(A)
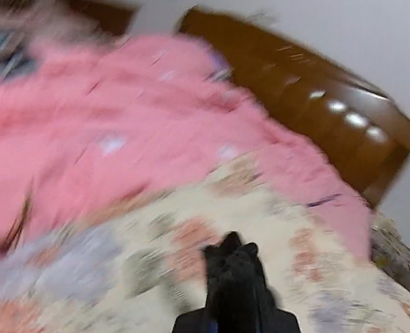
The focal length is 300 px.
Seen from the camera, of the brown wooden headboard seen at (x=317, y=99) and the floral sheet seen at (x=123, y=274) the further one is the brown wooden headboard.
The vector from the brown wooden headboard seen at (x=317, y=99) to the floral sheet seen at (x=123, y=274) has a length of 1.68 m.
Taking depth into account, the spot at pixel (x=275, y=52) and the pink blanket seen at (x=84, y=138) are 1.59 m apart.
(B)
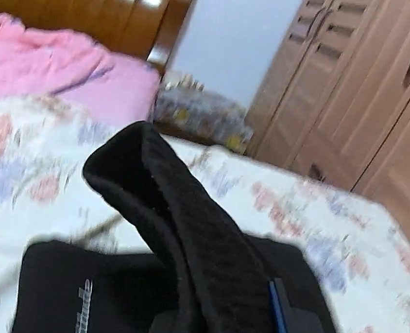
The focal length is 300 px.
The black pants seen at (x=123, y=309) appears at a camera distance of 0.24 m.
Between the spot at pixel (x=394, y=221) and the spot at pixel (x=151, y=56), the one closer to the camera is the spot at pixel (x=394, y=221).
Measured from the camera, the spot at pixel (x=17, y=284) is 0.24 m away.
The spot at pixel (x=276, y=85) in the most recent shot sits 1.66 m from the camera.
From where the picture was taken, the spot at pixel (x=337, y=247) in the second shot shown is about 0.47 m away.
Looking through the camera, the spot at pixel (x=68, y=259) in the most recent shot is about 0.26 m away.
